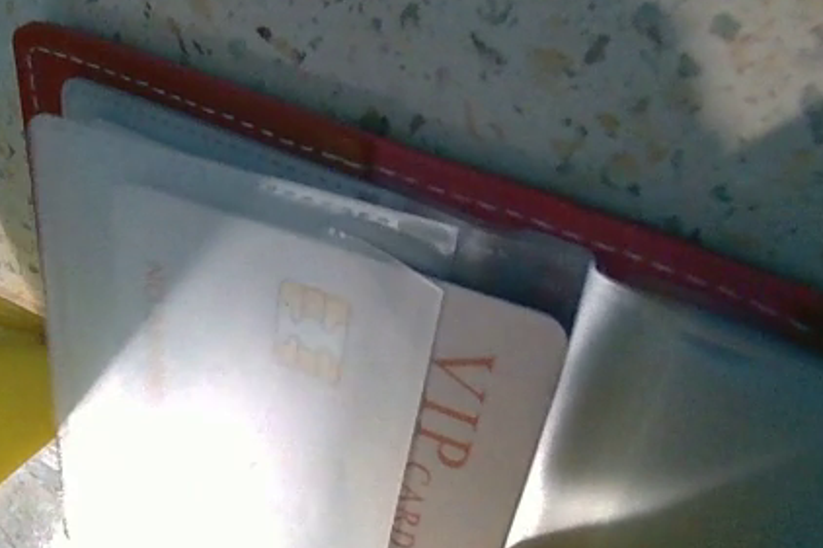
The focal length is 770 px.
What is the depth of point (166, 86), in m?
0.095
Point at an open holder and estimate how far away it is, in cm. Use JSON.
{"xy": [320, 139], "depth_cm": 8.5}
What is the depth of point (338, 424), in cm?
9.4
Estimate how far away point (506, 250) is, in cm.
7.5
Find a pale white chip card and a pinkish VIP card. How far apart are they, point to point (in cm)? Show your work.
Pale white chip card: at (242, 431), depth ~ 10.3 cm
Pinkish VIP card: at (486, 412), depth ~ 8.1 cm
Offset across the image ~ 3.0 cm
Depth offset = 10.3 - 8.1 = 2.2 cm
Straight-line distance = sqrt(offset across the image**2 + depth offset**2) = sqrt(3.0**2 + 2.2**2) = 3.7 cm
